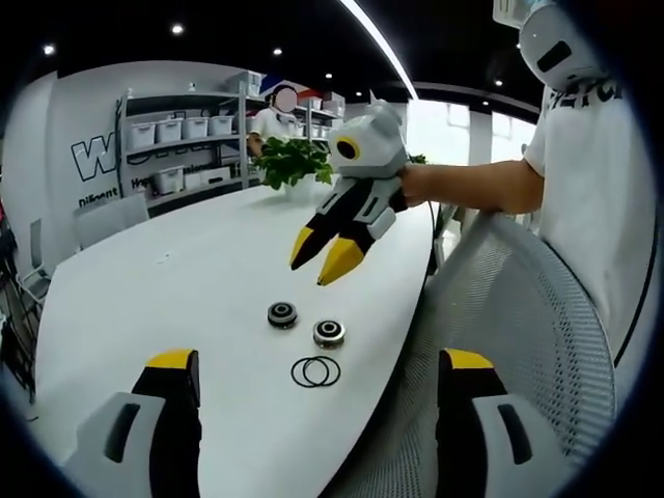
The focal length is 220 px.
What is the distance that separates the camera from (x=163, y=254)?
19.19 inches

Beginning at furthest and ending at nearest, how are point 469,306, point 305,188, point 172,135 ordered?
1. point 172,135
2. point 305,188
3. point 469,306

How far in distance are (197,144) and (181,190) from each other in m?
0.611

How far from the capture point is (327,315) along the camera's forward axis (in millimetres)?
320

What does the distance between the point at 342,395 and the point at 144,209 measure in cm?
123.5

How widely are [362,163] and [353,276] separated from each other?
0.246 metres

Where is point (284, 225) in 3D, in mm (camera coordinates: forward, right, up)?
(679, -138, 89)

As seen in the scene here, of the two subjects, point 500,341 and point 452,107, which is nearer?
point 500,341

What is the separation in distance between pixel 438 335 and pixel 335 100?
16.288 ft

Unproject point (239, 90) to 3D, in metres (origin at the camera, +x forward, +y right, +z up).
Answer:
(2.052, -1.137, 2.074)

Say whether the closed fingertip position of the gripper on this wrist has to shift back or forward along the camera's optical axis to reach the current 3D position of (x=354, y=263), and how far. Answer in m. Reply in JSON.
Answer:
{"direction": "forward", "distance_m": 0.085}

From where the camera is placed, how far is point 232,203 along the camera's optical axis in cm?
98.7

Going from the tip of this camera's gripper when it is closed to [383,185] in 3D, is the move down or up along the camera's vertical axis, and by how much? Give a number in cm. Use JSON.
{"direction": "up", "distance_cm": 12.9}

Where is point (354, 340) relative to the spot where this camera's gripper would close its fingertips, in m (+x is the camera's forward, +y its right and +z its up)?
(0.161, 0.031, -0.058)

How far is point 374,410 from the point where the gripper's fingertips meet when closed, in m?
0.132

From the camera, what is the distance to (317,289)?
1.250ft

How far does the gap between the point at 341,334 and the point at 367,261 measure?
0.237 m

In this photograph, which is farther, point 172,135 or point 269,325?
point 172,135

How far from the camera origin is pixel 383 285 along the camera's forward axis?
0.391 metres

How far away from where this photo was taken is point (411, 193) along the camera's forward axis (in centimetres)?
26.3

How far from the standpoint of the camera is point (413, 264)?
1.529 ft

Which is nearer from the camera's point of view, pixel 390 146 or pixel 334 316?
pixel 390 146

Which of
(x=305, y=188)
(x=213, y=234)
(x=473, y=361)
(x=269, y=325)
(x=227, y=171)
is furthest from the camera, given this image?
(x=227, y=171)

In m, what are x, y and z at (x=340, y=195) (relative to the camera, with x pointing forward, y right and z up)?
(0.245, 0.014, 0.067)

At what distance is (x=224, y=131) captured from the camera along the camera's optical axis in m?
1.989

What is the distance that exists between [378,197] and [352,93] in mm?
6037

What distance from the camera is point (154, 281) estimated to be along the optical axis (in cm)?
37.3
